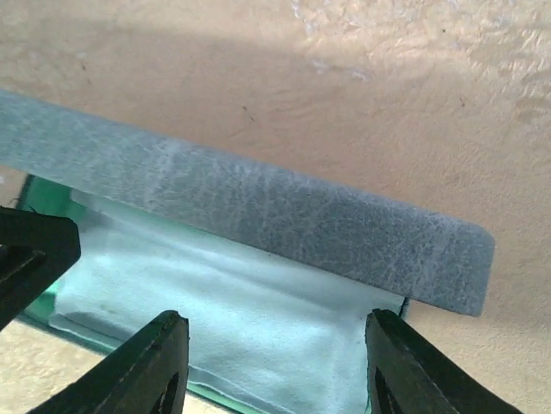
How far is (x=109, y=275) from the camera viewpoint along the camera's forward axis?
0.554 ft

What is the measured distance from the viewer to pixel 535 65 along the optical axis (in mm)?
149

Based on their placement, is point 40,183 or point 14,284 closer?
point 14,284

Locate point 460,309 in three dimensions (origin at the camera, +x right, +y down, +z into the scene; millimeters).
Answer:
(34, 19, 70)

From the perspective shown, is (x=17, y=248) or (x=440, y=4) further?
(x=440, y=4)

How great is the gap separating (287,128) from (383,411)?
0.369 feet

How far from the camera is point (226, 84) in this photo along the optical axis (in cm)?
16.9

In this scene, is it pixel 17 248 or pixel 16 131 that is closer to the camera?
pixel 16 131

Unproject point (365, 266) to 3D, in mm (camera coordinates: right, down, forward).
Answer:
(17, 11, 73)

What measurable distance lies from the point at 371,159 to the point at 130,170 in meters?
0.102

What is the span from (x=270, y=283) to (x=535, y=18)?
14.9 centimetres

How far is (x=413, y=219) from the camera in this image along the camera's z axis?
0.239 feet

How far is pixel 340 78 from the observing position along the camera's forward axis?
0.529 feet

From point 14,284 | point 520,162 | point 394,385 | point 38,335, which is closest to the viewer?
point 394,385

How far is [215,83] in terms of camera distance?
170mm

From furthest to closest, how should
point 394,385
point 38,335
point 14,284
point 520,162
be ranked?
point 38,335, point 520,162, point 14,284, point 394,385

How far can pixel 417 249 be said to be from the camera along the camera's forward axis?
0.237 feet

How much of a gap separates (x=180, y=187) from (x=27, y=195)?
0.118 meters

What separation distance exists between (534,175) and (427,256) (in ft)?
0.338

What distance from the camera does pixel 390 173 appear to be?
154 millimetres

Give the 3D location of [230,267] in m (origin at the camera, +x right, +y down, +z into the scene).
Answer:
(-0.018, 0.025, 0.159)

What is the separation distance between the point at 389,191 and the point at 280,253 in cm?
9.0

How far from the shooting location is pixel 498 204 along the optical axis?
14.6 centimetres
